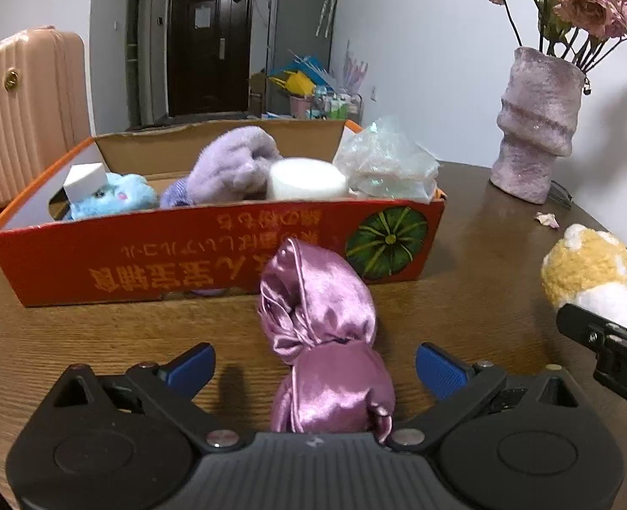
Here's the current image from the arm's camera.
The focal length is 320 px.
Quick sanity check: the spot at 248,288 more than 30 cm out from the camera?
Nope
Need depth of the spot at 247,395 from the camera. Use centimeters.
About 15.2 cm
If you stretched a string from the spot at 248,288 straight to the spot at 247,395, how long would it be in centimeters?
About 7.6 cm
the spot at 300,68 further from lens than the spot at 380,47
Yep
